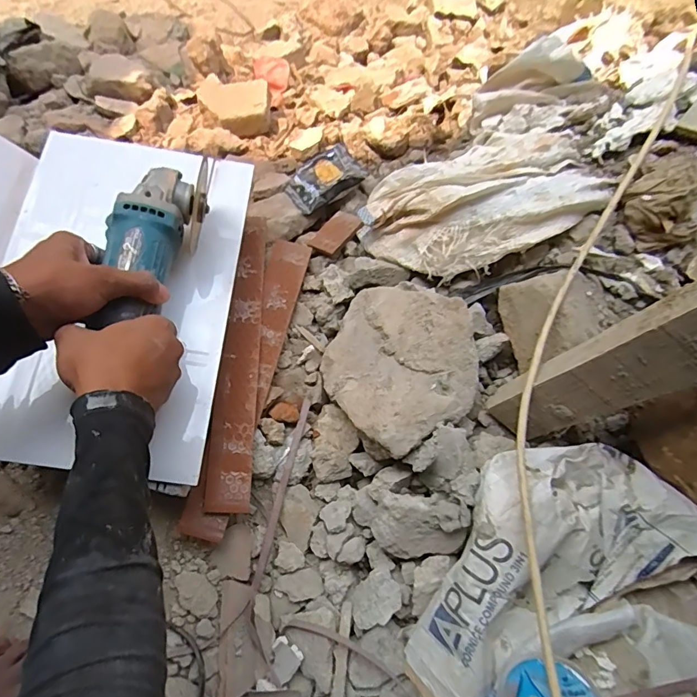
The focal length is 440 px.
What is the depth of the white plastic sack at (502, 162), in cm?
53.9
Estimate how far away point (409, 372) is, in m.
0.478
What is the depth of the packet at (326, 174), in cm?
67.6
